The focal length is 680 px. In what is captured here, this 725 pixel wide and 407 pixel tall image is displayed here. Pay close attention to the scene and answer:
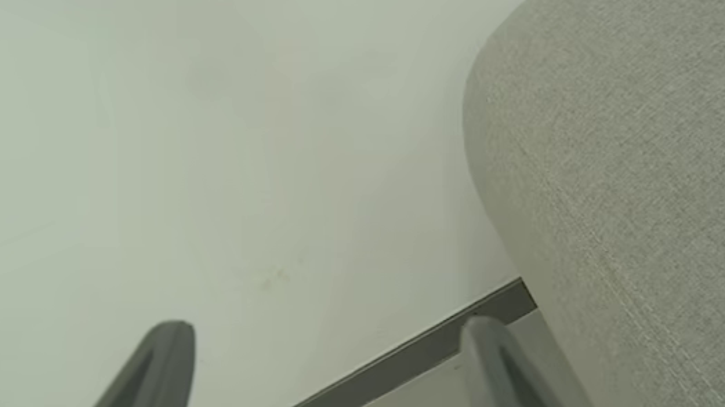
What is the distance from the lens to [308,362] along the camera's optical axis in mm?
759

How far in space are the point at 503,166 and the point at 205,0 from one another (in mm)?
285

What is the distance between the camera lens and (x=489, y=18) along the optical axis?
59.4cm

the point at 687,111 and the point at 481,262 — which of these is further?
the point at 481,262

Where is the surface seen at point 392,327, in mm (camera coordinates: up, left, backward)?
(-138, -34, -747)

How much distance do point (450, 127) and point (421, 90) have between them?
46mm

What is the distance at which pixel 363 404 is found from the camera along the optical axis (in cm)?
79.7

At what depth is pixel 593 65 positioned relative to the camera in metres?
0.378

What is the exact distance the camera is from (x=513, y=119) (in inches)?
16.61

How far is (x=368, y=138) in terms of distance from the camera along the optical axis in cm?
63.5

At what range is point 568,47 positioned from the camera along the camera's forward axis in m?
0.411

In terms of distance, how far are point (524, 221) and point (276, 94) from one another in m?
0.290

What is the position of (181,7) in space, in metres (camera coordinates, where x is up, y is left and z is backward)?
(0.152, 0.142, -0.565)

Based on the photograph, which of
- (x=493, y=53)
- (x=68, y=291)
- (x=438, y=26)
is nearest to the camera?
(x=493, y=53)

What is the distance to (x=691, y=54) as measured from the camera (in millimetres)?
324

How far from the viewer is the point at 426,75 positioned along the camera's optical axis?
610 millimetres

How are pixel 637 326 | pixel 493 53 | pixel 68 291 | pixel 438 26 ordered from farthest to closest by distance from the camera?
pixel 68 291
pixel 438 26
pixel 493 53
pixel 637 326

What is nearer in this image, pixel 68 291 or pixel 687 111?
pixel 687 111

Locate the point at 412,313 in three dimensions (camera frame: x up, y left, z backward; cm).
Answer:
(-12.1, -5.5, -74.0)

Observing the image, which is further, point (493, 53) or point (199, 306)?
point (199, 306)

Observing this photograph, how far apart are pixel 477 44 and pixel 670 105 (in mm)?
306

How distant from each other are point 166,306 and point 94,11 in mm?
290

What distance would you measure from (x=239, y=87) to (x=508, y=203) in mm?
280
